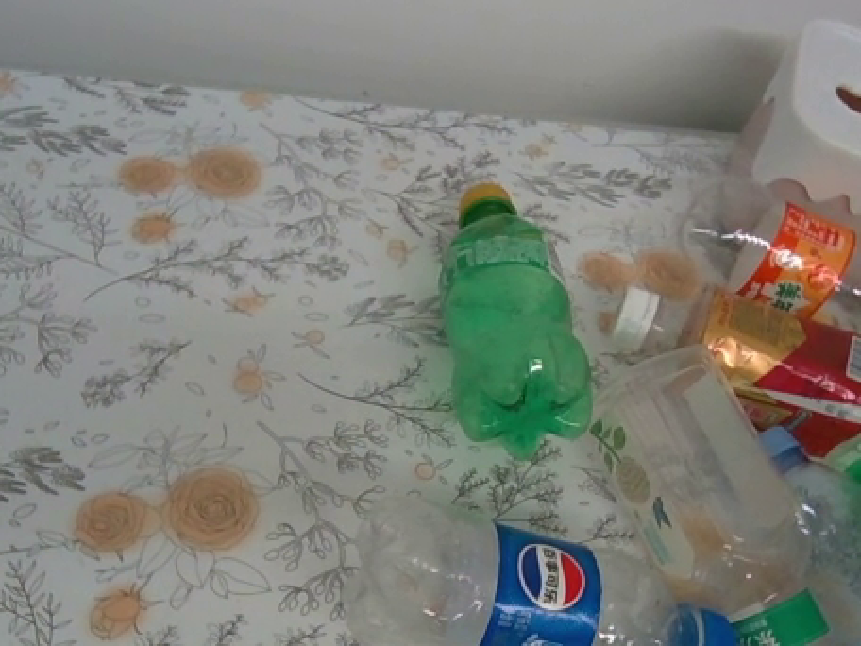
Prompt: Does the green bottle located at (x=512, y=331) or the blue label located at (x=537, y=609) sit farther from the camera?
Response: The green bottle is further away.

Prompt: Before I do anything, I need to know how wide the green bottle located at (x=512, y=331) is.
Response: I'd say 2.3 inches.

